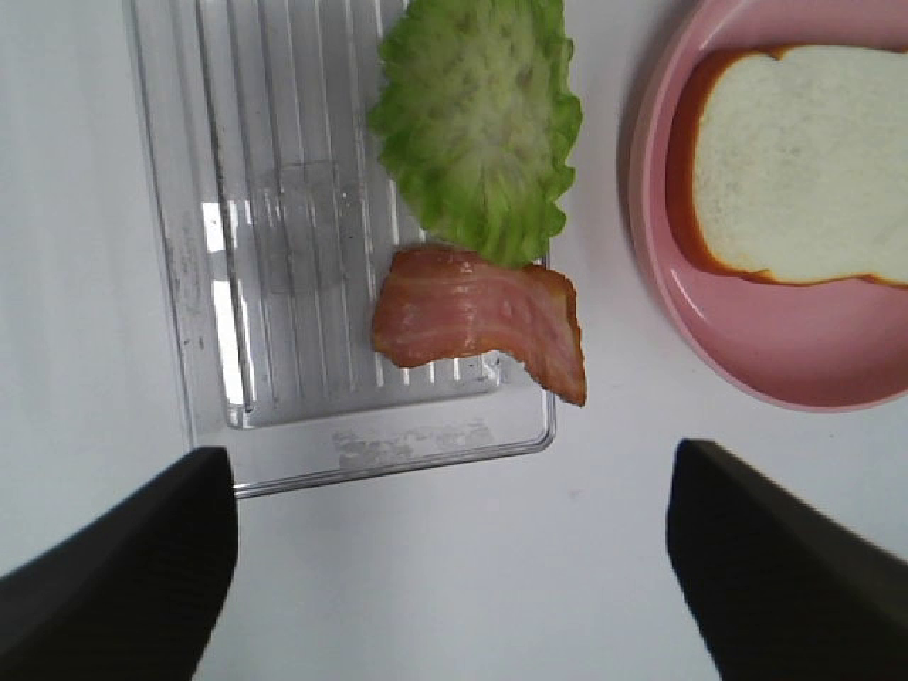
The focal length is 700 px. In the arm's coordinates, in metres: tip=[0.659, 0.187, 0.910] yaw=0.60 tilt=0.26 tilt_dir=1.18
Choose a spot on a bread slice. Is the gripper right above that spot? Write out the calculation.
Bread slice: pixel (786, 170)
Where the gripper would land: (348, 292)
Offset right in the image ≈ 0.182 m
Offset up in the image ≈ 0.052 m
Image right, in the arm's axes = (cos(yaw), sin(yaw)) = (cos(0.60), sin(0.60)) = (0.825, 0.565)
Image up, in the arm's axes = (-sin(yaw), cos(yaw)) = (-0.565, 0.825)
Move = offset right × image right + offset up × image up = 0.182 × (0.825, 0.565) + 0.052 × (-0.565, 0.825) = (0.121, 0.146) m
Target = tip + move = (0.659, 0.187) + (0.121, 0.146) = (0.780, 0.333) m
Distance to move = √(0.121² + 0.146²) = 0.190 m
Lined up (within 0.02 m)? 0.190 ≥ 0.02, so no
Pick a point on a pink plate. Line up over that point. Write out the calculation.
Pink plate: pixel (825, 346)
Where the gripper would land: (348, 292)
Offset right in the image ≈ 0.227 m
Offset up in the image ≈ -0.030 m
Image right, in the arm's axes = (cos(yaw), sin(yaw)) = (cos(0.60), sin(0.60)) = (0.825, 0.565)
Image up, in the arm's axes = (-sin(yaw), cos(yaw)) = (-0.565, 0.825)
Move = offset right × image right + offset up × image up = 0.227 × (0.825, 0.565) + (-0.030) × (-0.565, 0.825) = (0.204, 0.104) m
Target = tip + move = (0.659, 0.187) + (0.204, 0.104) = (0.863, 0.291) m
Distance to move = √(0.204² + 0.104²) = 0.229 m
Lined up before the move (within 0.02 m)? 0.229 ≥ 0.02, so no
